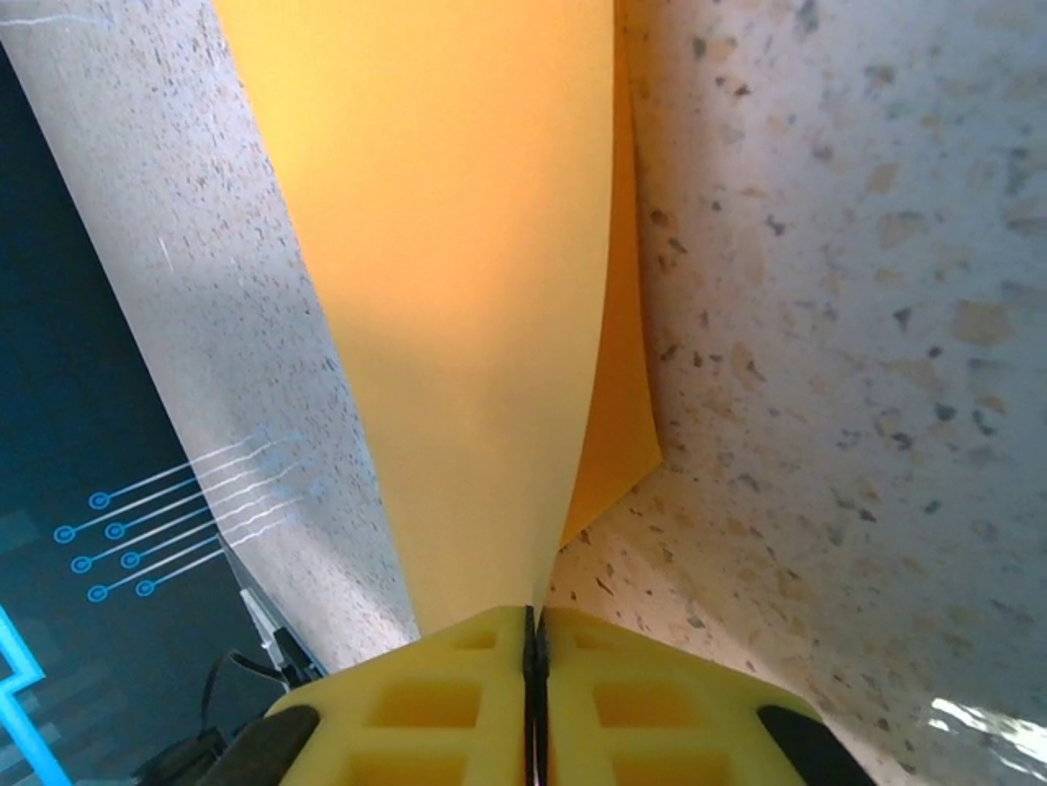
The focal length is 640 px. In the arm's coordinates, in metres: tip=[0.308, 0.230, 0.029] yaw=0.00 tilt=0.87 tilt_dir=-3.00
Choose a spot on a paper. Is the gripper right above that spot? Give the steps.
Paper: pixel (437, 135)
Where the gripper would land: (637, 562)
Gap right in the image ≈ -0.040 m
Gap up in the image ≈ 0.062 m
Image right, in the arm's axes = (cos(yaw), sin(yaw)) = (cos(0.00), sin(0.00)) = (1.000, 0.000)
Image up, in the arm's axes = (-sin(yaw), cos(yaw)) = (0.000, 1.000)
Move = gap right × image right + gap up × image up = -0.040 × (1.000, 0.000) + 0.062 × (0.000, 1.000) = (-0.040, 0.062) m
Goal = tip + move = (0.308, 0.230) + (-0.040, 0.062) = (0.268, 0.292) m
Length of the move = √((-0.040)² + 0.062²) = 0.074 m
Lined up (within 0.02 m)? 0.074 ≥ 0.02, so no
